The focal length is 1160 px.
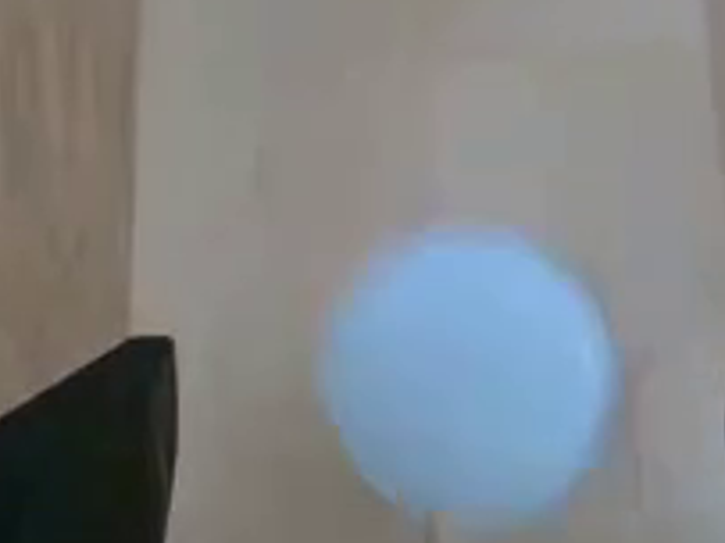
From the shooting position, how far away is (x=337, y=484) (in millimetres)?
168

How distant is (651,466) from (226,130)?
0.263ft

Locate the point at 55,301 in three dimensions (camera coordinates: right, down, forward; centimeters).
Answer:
(-4.6, 0.4, 17.6)

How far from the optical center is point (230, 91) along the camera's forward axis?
0.597 ft

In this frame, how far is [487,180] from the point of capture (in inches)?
6.94

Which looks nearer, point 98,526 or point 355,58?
point 98,526

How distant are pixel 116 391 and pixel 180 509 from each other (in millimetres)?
81

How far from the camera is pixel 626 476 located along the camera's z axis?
0.17 metres

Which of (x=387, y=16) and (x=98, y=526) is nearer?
(x=98, y=526)

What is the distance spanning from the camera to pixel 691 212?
0.17m

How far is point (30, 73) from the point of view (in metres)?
0.18

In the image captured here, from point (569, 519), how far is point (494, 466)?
0.01m

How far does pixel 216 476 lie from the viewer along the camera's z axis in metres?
0.17

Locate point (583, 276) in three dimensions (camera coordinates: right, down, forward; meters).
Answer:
(0.033, 0.001, 0.172)

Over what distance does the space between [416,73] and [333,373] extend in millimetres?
48

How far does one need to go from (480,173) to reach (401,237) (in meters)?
0.02

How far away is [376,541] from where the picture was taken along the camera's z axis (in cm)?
16.6

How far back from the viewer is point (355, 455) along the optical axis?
0.17 meters

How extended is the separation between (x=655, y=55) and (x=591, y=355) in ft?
0.16

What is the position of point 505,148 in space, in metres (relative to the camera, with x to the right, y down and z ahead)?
(0.022, -0.019, 0.177)
